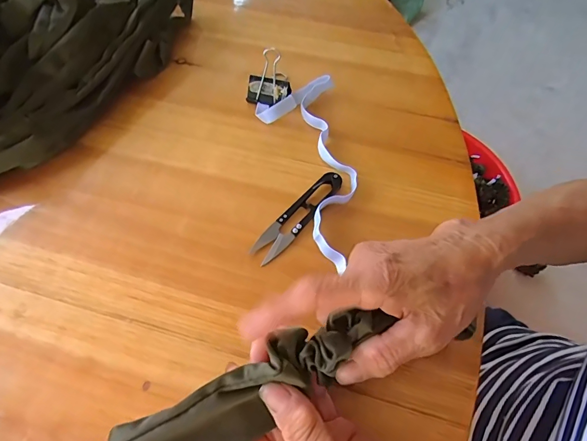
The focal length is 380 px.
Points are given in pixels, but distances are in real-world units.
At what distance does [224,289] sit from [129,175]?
146 millimetres

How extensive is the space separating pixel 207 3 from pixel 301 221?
0.341 m

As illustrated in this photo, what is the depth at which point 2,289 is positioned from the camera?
0.978 feet

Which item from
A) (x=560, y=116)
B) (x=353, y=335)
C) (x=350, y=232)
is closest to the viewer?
(x=353, y=335)

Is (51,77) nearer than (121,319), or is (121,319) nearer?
(121,319)

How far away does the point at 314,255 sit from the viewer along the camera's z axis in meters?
0.312

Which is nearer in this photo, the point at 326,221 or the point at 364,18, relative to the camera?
the point at 326,221

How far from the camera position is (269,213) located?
1.092 feet

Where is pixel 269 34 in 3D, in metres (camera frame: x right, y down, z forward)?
(-0.029, -0.222, 0.460)

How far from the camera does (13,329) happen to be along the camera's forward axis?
0.928 feet

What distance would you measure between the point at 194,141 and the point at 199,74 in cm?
9.8

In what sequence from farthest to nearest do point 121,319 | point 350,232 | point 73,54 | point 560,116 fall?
point 560,116, point 73,54, point 350,232, point 121,319

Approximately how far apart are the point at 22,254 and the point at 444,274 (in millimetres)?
320

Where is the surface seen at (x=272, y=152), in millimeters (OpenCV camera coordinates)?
(-21, -65, 368)

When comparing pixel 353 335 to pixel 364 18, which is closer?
pixel 353 335

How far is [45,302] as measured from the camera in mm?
293

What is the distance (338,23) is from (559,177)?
1.274 m

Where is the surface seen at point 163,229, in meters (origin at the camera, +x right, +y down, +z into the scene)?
(-0.109, 0.007, 0.323)

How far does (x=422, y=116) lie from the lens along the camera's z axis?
0.387 meters

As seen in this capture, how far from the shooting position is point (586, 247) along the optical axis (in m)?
0.293

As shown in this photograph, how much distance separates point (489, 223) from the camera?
248 mm

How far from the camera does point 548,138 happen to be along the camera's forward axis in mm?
1373

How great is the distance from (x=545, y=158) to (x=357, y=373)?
58.12 inches
